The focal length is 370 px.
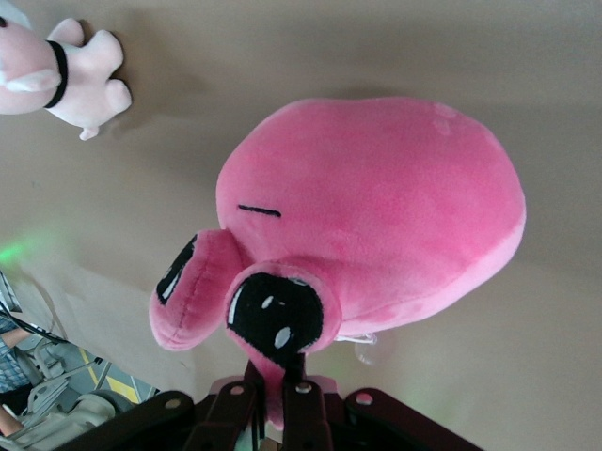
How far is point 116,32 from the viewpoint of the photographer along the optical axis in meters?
0.431

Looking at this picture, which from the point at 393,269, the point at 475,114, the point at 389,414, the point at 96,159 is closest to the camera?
the point at 389,414

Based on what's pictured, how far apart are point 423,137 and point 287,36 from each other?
0.778 feet

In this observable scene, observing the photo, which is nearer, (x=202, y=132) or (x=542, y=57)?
(x=542, y=57)

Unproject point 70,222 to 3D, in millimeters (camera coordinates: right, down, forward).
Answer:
(-441, -9, 683)

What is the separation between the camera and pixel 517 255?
1.233ft

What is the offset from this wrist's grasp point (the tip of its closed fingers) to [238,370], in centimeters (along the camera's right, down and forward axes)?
(-11.6, 22.1, 54.5)

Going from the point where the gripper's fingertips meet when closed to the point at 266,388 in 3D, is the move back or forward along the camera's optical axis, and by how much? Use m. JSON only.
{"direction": "back", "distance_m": 0.036}

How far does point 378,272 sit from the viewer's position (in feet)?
0.531

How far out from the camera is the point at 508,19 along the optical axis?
284 mm

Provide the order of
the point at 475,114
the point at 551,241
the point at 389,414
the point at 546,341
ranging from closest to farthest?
the point at 389,414
the point at 475,114
the point at 551,241
the point at 546,341

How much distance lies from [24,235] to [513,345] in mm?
930

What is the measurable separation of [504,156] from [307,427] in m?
0.166

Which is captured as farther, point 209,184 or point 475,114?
point 209,184

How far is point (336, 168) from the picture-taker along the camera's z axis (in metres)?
0.175

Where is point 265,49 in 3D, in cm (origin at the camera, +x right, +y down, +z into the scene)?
(-3.8, -18.2, 37.1)

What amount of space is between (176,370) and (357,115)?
2.581ft

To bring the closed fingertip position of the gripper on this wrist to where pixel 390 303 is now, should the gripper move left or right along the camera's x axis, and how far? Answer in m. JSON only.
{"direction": "right", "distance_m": 0.050}

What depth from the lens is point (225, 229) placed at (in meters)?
0.186

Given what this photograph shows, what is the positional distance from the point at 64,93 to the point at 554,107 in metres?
0.491

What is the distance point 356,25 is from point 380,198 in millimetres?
234

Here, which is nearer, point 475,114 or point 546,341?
point 475,114

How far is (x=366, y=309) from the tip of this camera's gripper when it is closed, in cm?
4.5

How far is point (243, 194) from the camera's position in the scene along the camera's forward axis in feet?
0.600

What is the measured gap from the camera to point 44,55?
1.208 feet

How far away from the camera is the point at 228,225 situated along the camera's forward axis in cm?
18.5

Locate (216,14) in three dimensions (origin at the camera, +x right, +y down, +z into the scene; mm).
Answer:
(-89, -220, 373)
